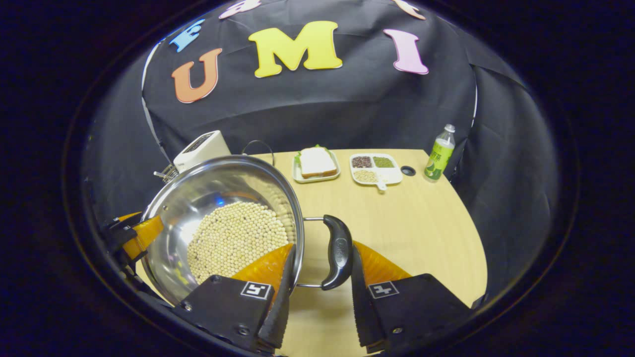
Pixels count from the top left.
So how far away from us is pixel (340, 98) in this picture? (Unit: cm)
Answer:
56.5
At what distance from the camera does pixel (222, 221) appear? (Unit: cm)
Answer:
21.4
Q: distance between pixel (222, 221) and the bare table at (421, 233)? (Unit: cm)
Answer:
42.0
Say the depth of the bare table at (421, 233). (Unit: cm)
Answer:
31.0
Pixel (366, 111) closer than 100cm to the lens? Return a boolean.
Answer:
true
So how far away from us is pixel (294, 129) in this picture? (Unit: cm)
Answer:
66.4
How far off is pixel (392, 197) from whoever took this picture? (Unit: cm)
Answer:
41.3
Which is nearer to the camera, would you say: pixel (276, 284) or pixel (244, 169)?
Answer:
pixel (276, 284)
